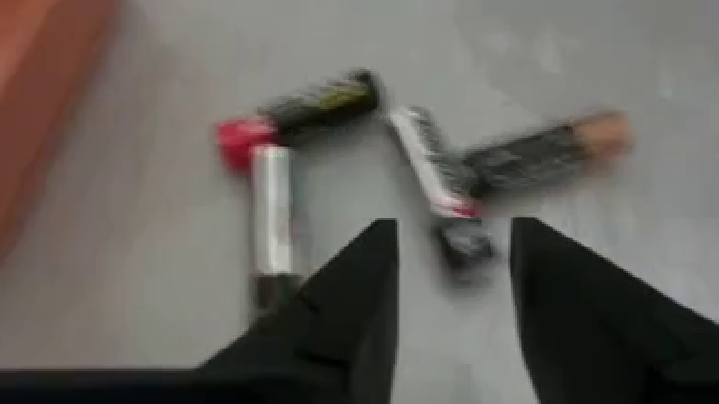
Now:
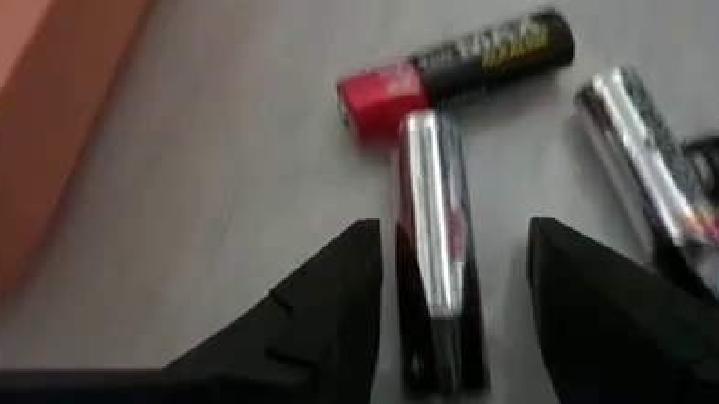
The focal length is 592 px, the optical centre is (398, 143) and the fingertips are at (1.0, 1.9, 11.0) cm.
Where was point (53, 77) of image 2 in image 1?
[10, 127]
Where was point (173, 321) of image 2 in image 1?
[96, 306]
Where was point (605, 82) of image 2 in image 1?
[398, 116]
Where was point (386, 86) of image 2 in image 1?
[250, 129]
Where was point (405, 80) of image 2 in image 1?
[263, 124]
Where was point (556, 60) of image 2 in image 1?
[370, 103]
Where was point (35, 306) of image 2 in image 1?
out of view
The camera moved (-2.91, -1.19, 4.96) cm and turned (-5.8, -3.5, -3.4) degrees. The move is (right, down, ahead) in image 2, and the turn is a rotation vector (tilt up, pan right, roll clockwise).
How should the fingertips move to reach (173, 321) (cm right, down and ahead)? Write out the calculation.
Same point in image 1: (96, 306)
Lens distortion: small
Corrected for the turn = (96, 306) rotated by (5.8, 3.5, 3.4) degrees = (139, 223)
Parallax in y = 223 - 321 = -98 px
Pixels from centre = 223 - 143 = 80 px
Depth = (focal length * move down - pixels from centre * move ahead) / parallax = (592 * (-1.19) - 80 * 4.96) / (-98) = (-704.48 - 396.8) / (-98) = -1101.28 / (-98) = 11.2 cm
Right of the camera = (x - centre x) * depth / focal length = (173 - 398) * 11.2 / 592 = -4.3 cm
Down from the camera = (y - centre y) * depth / focal length = (321 - 143) * 11.2 / 592 = 3.4 cm
Offset = (right, down, depth) - fingertips = (-4.3, 3.4, 11.2) - (1.0, 1.9, 11.0) = (-5.3, 1.5, 0.2) cm
Between the fingers? no
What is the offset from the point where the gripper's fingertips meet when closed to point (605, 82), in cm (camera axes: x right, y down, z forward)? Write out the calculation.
Same point in image 1: (398, 116)
Lens distortion: small
Corrected for the turn = (398, 116) rotated by (5.8, 3.5, 3.4) degrees = (438, 56)
Parallax in x = 438 - 605 = -167 px
Pixels from centre = 438 - 398 = 40 px
Depth = (focal length * move right - pixels from centre * move ahead) / parallax = (592 * (-2.91) - 40 * 4.96) / (-167) = (-1722.72 - 198.4) / (-167) = -1921.12 / (-167) = 11.5 cm
Right of the camera = (x - centre x) * depth / focal length = (605 - 398) * 11.5 / 592 = 4.0 cm
Down from the camera = (y - centre y) * depth / focal length = (82 - 143) * 11.5 / 592 = -1.2 cm
Offset = (right, down, depth) - fingertips = (4.0, -1.2, 11.5) - (1.0, 1.9, 11.0) = (3.0, -3.1, 0.5) cm
Between the fingers? no
